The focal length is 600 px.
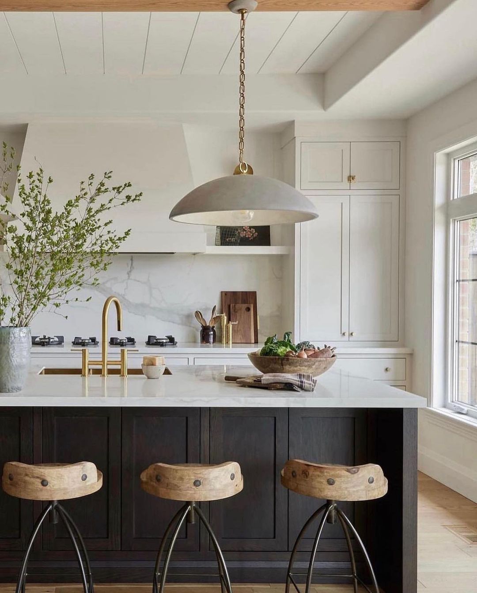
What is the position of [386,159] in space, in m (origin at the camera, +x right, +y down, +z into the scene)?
(1.17, -1.09, 4.71)

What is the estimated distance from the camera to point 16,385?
8.10ft

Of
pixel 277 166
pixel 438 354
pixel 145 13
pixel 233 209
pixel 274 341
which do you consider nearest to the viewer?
pixel 233 209

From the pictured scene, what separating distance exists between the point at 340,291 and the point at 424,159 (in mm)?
1174

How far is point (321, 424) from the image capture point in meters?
2.65

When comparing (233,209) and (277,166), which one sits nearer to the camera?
(233,209)

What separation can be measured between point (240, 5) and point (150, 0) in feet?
1.39

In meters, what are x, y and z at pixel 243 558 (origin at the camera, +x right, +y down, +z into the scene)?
(0.02, 1.16, 2.64)

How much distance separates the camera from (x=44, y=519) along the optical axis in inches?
101

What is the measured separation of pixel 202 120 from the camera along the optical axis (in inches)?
182

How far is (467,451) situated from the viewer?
385cm

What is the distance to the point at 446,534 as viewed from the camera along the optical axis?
128 inches

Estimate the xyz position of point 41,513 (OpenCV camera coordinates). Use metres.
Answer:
(-0.74, 0.81, 2.23)

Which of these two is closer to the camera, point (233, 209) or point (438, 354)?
point (233, 209)

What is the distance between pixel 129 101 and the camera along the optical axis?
14.5ft

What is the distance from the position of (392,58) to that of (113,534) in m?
2.95

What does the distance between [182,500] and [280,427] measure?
0.67 meters

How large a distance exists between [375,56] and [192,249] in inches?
72.9

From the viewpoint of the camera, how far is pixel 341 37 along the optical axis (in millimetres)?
3830

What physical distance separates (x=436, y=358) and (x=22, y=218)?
322 centimetres

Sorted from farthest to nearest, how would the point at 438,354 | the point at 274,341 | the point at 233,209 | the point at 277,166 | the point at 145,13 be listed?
the point at 277,166
the point at 438,354
the point at 145,13
the point at 274,341
the point at 233,209

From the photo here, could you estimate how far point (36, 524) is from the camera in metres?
2.20
